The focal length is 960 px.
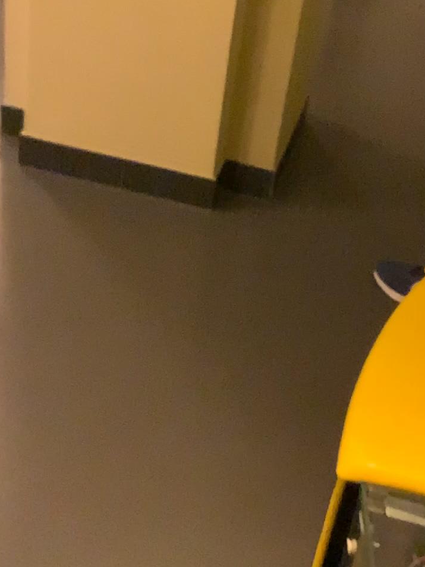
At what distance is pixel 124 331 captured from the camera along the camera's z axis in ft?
7.01

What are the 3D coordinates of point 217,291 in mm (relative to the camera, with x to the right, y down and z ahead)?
(13, 17, 2291)

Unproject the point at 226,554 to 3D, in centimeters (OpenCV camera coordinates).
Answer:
(3, 46, 170)

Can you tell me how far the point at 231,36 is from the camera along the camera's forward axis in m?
2.31

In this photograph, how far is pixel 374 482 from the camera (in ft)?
3.97

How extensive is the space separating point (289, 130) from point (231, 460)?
1.11 metres

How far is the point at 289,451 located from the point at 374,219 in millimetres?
931

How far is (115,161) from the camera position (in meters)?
2.58

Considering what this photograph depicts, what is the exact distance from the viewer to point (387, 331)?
144cm

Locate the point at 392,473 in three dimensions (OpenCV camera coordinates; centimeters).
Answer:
(22, 23, 121)

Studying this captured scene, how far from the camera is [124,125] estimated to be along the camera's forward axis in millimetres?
2511

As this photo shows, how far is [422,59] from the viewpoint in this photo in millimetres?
3635

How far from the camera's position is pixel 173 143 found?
2502mm

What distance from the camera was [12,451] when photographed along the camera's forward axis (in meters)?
1.82
